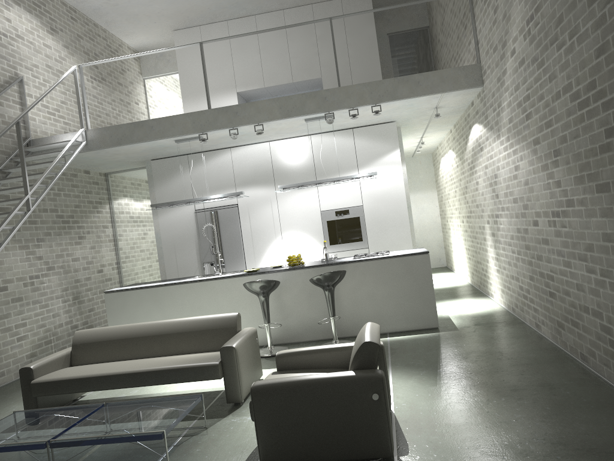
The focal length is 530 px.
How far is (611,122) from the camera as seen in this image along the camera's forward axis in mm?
3426

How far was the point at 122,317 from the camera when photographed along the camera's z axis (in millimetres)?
7255

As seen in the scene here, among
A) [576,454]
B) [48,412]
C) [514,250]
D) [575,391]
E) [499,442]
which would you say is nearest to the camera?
[576,454]

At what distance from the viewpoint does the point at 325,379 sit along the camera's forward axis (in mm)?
3235

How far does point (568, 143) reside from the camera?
166 inches

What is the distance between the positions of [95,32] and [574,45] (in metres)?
9.19

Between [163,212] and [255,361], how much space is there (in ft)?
15.4

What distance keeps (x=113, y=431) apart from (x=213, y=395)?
5.00ft

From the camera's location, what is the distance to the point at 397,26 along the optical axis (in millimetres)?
11394

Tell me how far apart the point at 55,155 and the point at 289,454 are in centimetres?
592

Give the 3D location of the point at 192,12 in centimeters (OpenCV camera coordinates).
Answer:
(-227, -430, 1053)

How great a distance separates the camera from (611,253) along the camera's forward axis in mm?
3681

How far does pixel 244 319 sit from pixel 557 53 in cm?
474

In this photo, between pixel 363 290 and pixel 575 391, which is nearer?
pixel 575 391

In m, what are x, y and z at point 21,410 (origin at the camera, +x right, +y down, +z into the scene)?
(-2.38, 1.50, 4.43)

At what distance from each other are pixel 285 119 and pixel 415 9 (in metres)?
5.75

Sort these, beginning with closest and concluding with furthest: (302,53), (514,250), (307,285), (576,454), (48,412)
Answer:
(576,454), (48,412), (514,250), (307,285), (302,53)

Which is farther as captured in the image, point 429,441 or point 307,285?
point 307,285

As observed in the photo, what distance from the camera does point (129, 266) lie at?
9.93 metres

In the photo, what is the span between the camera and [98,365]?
515 centimetres

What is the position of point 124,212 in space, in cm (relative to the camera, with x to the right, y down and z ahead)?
(-341, -34, 993)

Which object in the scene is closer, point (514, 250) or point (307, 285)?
point (514, 250)

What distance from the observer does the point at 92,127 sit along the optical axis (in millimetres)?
9703
